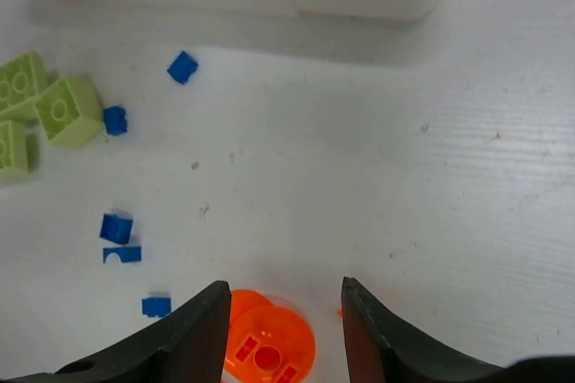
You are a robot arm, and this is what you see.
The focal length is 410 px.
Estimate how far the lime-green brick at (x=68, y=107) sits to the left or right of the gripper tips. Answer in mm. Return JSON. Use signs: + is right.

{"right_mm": -134}

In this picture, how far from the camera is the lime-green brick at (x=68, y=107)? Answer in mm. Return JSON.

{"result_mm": 245}

